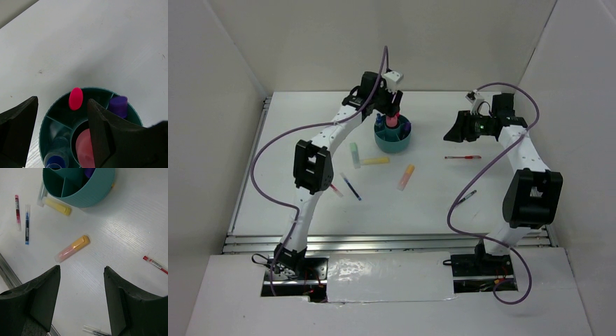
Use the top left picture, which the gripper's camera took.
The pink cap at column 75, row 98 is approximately 2 cm in width.
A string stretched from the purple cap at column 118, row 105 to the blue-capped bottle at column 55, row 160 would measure 11 cm.
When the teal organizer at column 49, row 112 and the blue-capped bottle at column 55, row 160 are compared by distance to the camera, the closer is the blue-capped bottle.
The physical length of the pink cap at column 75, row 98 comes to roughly 3 cm.
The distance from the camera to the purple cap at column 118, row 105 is 19 cm.
